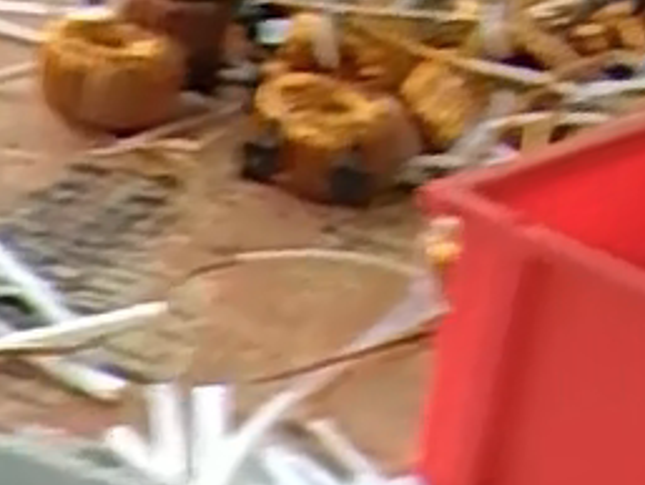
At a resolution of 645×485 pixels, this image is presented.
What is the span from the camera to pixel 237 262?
680mm

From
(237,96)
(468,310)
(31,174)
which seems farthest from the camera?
(237,96)

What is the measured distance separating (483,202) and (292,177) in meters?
0.264

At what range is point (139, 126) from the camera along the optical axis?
0.814 metres

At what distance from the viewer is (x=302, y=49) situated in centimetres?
81.9

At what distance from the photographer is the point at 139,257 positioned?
70.2 centimetres

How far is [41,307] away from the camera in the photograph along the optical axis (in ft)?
2.121

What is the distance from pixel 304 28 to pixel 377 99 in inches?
2.31

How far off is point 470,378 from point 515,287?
0.155 feet

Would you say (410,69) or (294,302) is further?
(410,69)

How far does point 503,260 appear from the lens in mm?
496

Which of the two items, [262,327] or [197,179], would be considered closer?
[262,327]

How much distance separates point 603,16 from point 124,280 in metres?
0.317

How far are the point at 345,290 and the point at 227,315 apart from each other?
0.180 ft

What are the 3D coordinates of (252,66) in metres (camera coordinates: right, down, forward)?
(-0.039, -0.096, 0.867)

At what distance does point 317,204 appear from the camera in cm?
75.9

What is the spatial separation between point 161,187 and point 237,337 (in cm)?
13.6

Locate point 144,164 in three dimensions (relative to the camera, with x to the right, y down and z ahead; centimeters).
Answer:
(-8.8, -3.8, 77.8)

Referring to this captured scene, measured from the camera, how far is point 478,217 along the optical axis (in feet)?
1.637

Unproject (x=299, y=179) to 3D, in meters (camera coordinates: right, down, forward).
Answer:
(-0.011, -0.030, 0.765)

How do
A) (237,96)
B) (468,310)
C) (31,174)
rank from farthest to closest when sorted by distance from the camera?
(237,96), (31,174), (468,310)

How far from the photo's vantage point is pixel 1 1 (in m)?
0.942
